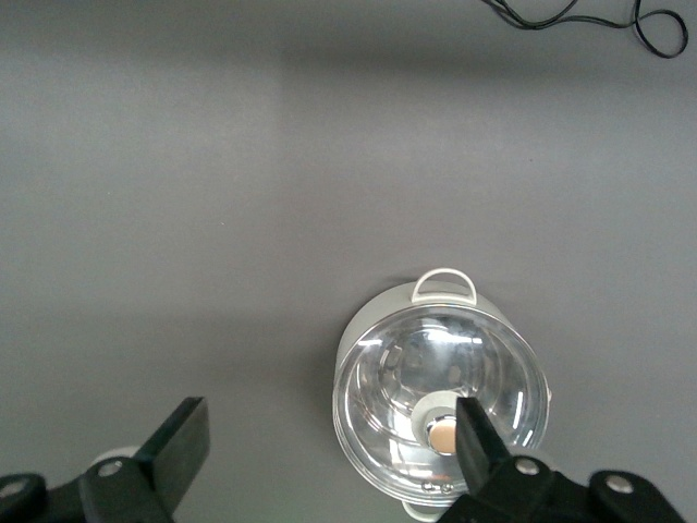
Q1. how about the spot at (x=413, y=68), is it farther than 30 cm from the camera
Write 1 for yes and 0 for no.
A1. 1

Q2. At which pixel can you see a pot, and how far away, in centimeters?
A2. (x=441, y=404), 42.2 cm

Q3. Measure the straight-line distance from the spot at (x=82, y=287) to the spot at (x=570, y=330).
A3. 69.4 cm.

